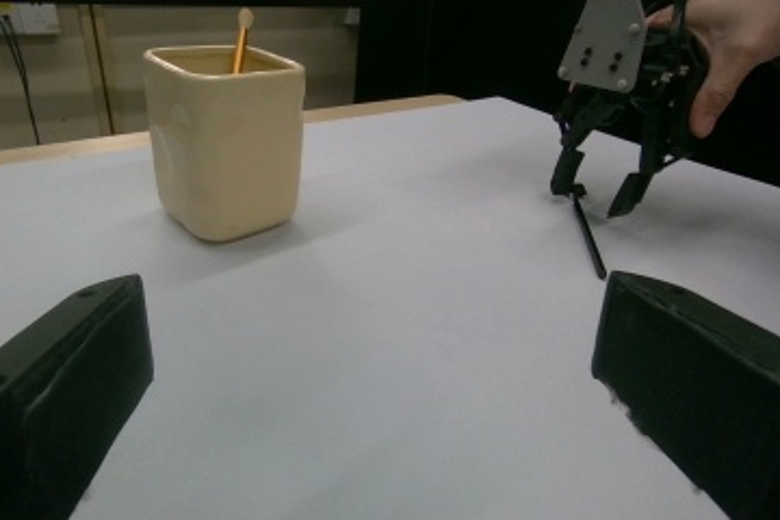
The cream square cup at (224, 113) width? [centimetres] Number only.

9.8

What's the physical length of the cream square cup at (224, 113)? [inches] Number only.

5.4

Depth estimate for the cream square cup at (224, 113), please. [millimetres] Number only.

265

